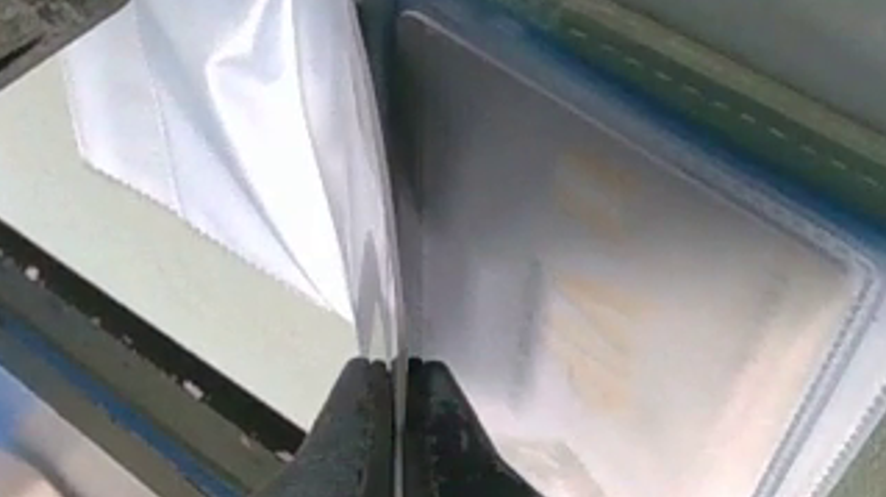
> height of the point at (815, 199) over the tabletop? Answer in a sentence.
Its height is 0.0 cm.
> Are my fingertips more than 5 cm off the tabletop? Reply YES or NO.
NO.
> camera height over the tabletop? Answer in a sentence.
It's 7.9 cm up.
